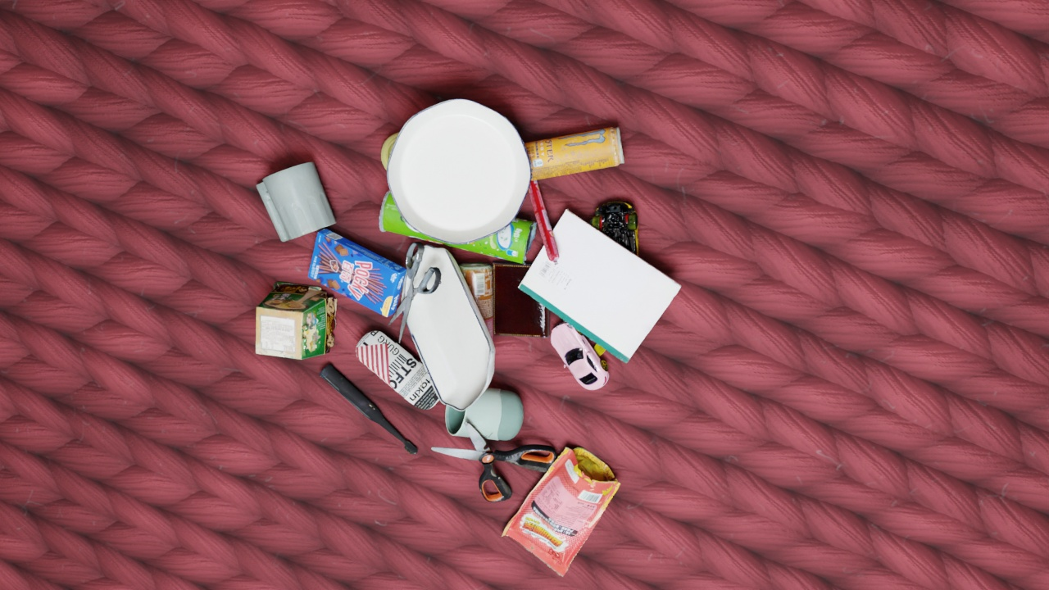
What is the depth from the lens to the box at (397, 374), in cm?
125.2
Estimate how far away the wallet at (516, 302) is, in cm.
120.8
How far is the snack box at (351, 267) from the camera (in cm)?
121.2
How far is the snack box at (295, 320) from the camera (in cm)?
122.3
